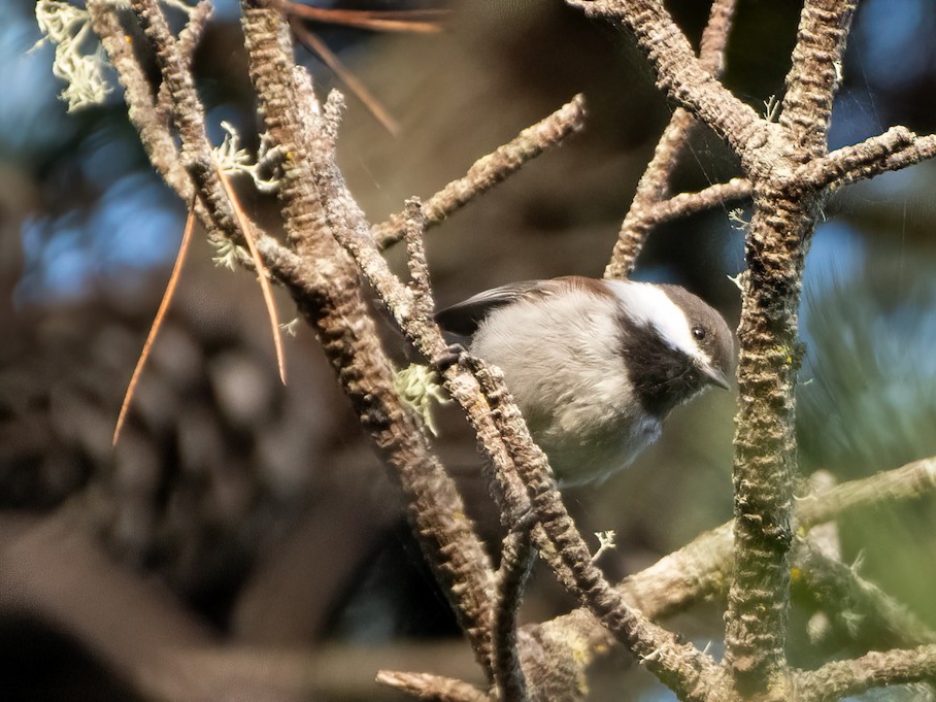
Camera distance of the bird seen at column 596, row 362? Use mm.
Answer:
422
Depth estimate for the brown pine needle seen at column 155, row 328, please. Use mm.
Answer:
319
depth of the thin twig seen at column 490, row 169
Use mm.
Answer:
327
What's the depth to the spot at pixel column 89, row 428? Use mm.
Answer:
381
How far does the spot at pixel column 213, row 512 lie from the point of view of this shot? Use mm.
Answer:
390
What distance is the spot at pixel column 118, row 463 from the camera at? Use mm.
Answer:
383
